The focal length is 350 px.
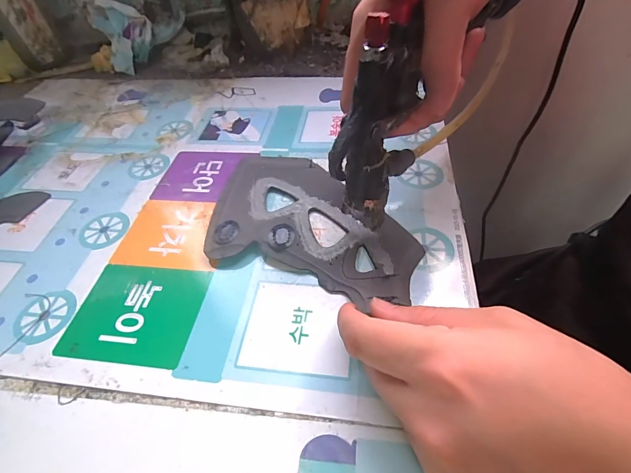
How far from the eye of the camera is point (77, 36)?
0.578 meters

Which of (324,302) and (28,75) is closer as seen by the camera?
(324,302)

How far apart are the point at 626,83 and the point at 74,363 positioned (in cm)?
84.4

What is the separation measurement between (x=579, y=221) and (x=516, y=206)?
0.408 feet

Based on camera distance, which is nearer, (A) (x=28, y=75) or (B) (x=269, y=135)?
(B) (x=269, y=135)

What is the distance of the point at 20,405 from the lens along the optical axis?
0.205 m

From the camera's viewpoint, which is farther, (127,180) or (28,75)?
(28,75)

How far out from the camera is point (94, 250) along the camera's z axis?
0.281 metres

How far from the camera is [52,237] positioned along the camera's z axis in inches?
11.60

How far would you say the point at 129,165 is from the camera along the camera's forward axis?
354mm

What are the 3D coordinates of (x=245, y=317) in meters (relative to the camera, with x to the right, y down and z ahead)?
(-0.046, 0.053, 0.234)

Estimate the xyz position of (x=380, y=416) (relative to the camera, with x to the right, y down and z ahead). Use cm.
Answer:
(3.4, 9.5, 18.7)

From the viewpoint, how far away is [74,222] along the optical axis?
305mm

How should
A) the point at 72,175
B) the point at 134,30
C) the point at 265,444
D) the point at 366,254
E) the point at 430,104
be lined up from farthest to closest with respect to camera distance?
the point at 134,30
the point at 72,175
the point at 366,254
the point at 430,104
the point at 265,444

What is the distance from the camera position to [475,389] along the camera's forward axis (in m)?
0.128

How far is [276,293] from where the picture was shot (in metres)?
0.243

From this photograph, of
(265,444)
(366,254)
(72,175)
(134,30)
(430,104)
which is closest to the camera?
(265,444)

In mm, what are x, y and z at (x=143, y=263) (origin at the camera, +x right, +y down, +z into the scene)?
(-130, 21, 269)

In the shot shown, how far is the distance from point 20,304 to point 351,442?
0.248m

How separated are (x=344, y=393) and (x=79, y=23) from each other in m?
0.700

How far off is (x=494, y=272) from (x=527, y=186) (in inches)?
15.72

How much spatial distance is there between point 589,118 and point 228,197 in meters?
0.688

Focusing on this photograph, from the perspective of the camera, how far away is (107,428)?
194 mm
